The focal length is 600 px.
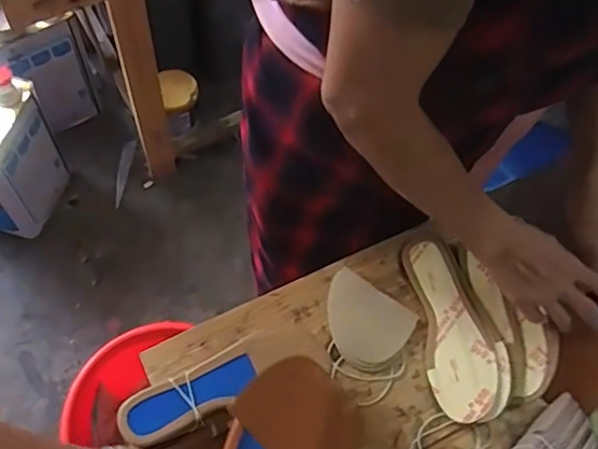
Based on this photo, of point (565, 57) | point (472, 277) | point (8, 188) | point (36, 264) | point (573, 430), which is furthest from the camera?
point (36, 264)

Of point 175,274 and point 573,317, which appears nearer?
point 573,317

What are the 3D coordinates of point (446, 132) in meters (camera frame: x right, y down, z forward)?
(0.140, -0.087, 0.598)

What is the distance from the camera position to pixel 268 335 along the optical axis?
640 mm

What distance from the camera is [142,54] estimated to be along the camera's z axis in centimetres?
133.5

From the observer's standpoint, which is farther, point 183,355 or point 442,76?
point 183,355

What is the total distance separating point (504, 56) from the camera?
48.7cm

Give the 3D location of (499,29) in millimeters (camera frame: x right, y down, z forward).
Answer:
(144, -141, 460)

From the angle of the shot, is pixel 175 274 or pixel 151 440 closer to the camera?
pixel 151 440

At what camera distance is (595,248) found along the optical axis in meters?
0.685

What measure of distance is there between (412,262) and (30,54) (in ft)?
3.936

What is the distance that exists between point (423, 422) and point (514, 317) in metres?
0.163

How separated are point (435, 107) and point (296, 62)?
157mm

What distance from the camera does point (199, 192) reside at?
1668mm

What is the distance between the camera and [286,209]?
0.784 meters

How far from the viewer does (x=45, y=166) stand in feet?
4.870

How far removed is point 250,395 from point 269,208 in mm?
317

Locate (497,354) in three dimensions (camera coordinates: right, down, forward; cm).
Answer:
(22.6, 15.1, 71.2)

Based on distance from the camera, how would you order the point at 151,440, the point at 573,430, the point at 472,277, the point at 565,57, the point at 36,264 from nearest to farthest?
the point at 565,57 < the point at 151,440 < the point at 573,430 < the point at 472,277 < the point at 36,264

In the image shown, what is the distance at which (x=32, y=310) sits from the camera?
4.819 feet

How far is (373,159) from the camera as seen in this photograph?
55.4cm

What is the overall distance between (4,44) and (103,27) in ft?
0.970

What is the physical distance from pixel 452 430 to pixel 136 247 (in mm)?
1096
